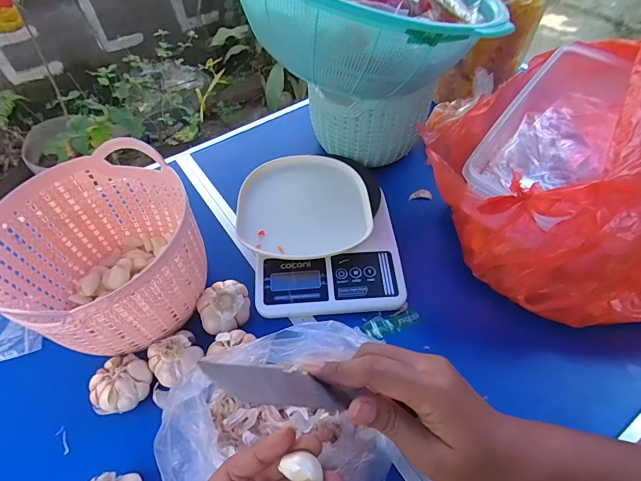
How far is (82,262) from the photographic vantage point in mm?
447

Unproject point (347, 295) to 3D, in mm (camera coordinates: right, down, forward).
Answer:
(29, 58, 414)

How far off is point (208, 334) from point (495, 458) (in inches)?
10.50

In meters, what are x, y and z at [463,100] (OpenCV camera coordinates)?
(0.205, -0.201, 0.562)

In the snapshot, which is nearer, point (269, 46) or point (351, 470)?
point (351, 470)

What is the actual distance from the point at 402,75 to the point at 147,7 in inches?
66.87

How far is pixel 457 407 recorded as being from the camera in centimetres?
23.5

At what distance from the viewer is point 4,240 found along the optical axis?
362 millimetres

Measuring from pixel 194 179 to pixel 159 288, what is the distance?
25.4 cm

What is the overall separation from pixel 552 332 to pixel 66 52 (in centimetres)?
190.6

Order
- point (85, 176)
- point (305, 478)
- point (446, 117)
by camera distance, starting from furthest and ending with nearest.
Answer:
point (446, 117) > point (85, 176) > point (305, 478)

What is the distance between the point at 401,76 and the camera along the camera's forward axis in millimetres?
385

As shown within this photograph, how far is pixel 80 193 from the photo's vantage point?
415 mm

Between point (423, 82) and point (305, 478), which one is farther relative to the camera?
point (423, 82)

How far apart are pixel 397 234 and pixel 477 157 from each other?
14.3 centimetres

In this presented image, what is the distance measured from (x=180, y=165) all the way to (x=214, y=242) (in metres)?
0.149

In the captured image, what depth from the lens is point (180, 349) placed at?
1.200 ft

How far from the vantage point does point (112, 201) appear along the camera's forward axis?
43.8 centimetres

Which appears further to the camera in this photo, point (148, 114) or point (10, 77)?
point (10, 77)

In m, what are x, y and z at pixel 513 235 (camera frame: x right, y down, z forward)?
(0.177, -0.005, 0.360)

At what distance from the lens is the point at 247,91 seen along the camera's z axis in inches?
69.19

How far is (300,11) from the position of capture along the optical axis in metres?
0.332

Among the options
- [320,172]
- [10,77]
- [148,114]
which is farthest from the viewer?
[10,77]
